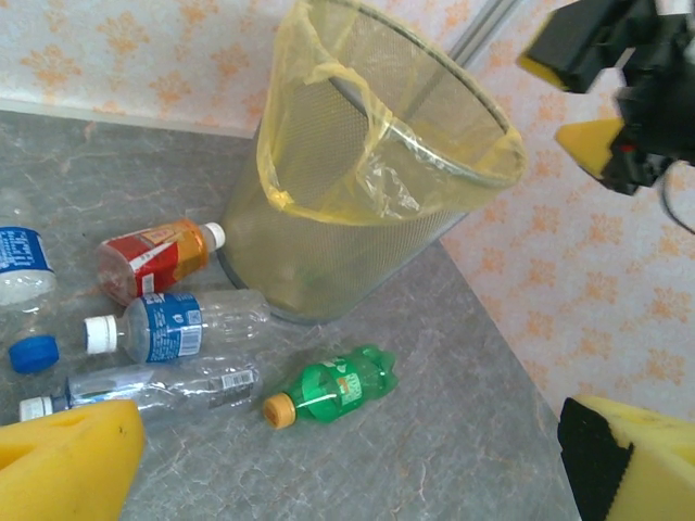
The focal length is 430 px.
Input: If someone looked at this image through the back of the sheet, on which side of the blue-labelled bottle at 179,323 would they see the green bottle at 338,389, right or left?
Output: Left.
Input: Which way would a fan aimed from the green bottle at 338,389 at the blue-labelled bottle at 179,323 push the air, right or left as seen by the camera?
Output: Left.
